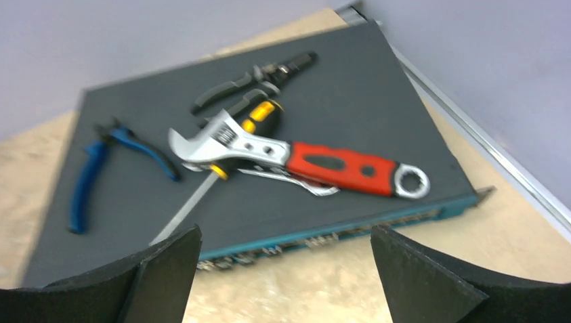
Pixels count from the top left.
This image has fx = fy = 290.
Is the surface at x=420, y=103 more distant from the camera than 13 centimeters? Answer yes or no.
yes
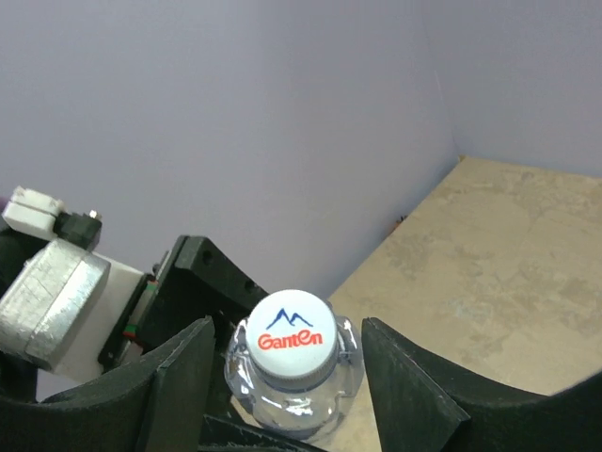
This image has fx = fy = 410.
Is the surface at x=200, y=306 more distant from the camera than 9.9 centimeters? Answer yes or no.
yes
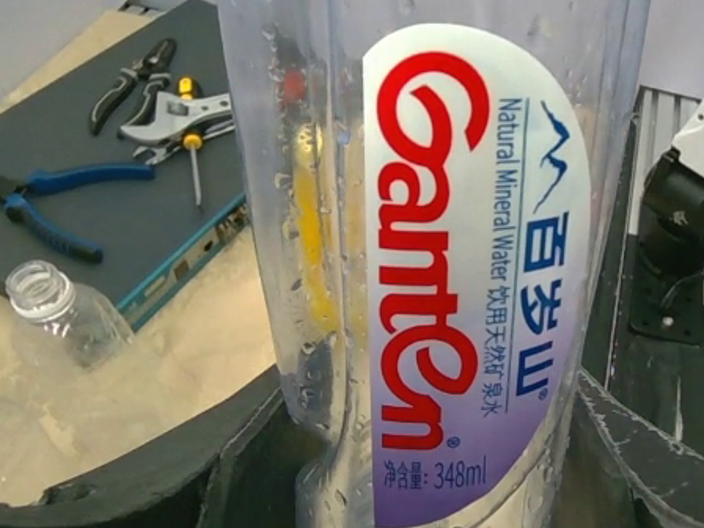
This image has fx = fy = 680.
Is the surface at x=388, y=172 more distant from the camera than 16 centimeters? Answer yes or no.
no
